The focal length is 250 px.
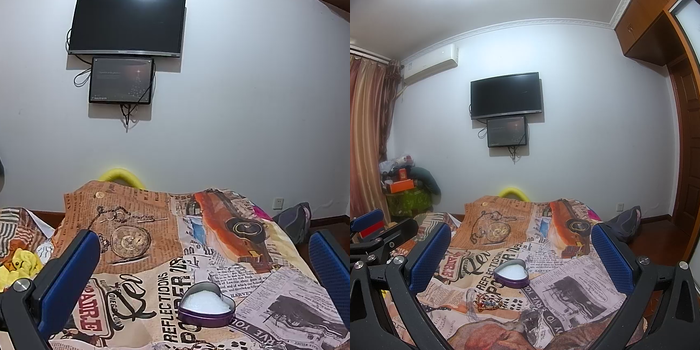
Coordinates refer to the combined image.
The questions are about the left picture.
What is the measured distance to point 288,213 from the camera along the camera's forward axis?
170.3 centimetres

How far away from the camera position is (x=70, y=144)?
5.159ft

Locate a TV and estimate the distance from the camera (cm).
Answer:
(127, 24), 135.3 cm

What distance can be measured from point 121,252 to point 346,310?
0.725 metres

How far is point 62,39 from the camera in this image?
1382mm

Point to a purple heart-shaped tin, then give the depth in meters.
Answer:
(206, 306), 0.415 meters

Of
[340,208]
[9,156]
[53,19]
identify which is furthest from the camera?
[340,208]

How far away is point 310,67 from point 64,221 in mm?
1947

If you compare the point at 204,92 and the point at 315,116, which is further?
the point at 315,116

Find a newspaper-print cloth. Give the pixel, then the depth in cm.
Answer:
[139,289], 50.7 cm

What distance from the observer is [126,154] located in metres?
1.641

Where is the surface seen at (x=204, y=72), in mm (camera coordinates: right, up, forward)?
(184, 679, 1565)

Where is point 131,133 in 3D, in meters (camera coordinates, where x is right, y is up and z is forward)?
(-0.284, 0.267, 1.612)

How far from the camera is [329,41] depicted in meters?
1.590

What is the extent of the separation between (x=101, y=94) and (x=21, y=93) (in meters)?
0.611

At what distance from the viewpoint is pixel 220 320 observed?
378 millimetres

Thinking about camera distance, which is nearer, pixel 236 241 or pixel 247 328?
pixel 247 328

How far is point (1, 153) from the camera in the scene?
1.504 m

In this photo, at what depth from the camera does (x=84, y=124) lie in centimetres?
155.4

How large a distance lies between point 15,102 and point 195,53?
128.7 cm
